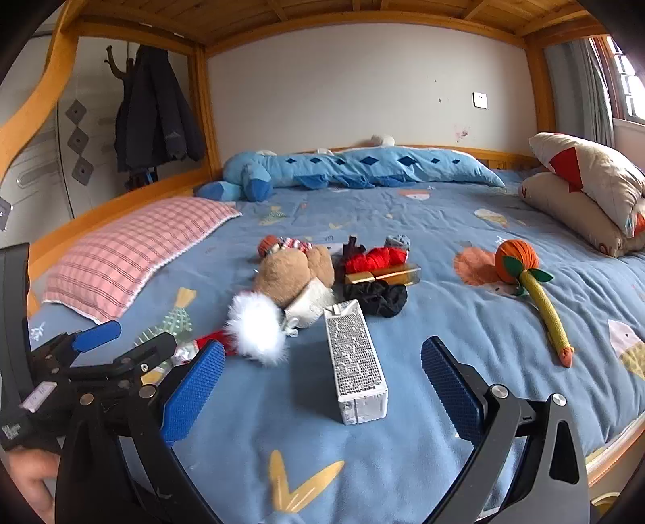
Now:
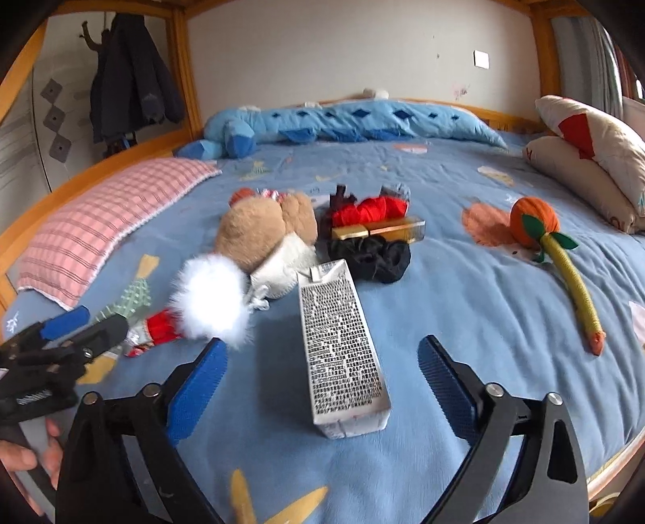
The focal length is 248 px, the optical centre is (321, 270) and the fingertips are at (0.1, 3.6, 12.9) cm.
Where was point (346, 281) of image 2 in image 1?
[358, 314]
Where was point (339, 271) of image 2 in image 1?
[353, 308]
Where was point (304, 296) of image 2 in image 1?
[329, 324]
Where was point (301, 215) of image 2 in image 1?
[322, 264]
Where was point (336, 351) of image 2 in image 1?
[352, 358]
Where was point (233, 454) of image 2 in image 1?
[272, 439]
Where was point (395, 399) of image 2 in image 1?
[392, 397]
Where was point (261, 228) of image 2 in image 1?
[293, 274]
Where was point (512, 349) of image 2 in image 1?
[486, 365]
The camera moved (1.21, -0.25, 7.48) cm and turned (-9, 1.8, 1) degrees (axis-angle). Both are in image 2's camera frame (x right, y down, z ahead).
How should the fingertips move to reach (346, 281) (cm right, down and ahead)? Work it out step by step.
Same point in image 1: (358, 314)
Lens distortion: small
With the camera's turn undone = (358, 314) rotated by (9, -1.8, -1) degrees = (350, 274)
Shift in y = 274 - 281 = -7 px, too small to triangulate
Depth ~ 16.3 cm
Right of the camera = (x - centre x) * depth / focal length = (346 - 321) * 16.3 / 248 = 1.6 cm
Down from the camera = (y - centre y) * depth / focal length = (281 - 270) * 16.3 / 248 = 0.7 cm
Offset = (right, down, depth) - fingertips = (1.6, 0.7, 16.3) - (0.1, 3.6, 12.9) = (1.5, -2.9, 3.4) cm
Is that point where the fingertips would close? no
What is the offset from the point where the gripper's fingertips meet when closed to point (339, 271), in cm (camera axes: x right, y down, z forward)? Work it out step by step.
Same point in image 1: (353, 308)
Lens distortion: small
With the camera's turn undone = (353, 308) rotated by (9, -1.8, -1) degrees = (345, 268)
Shift in x = 345 - 339 = 6 px, too small to triangulate
Depth ~ 17.1 cm
Right of the camera = (x - centre x) * depth / focal length = (339 - 321) * 17.1 / 248 = 1.2 cm
Down from the camera = (y - centre y) * depth / focal length = (271 - 270) * 17.1 / 248 = 0.1 cm
Offset = (right, down, depth) - fingertips = (1.2, 0.1, 17.1) - (0.1, 3.6, 12.9) = (1.1, -3.5, 4.2) cm
Is that point where the fingertips would close? no
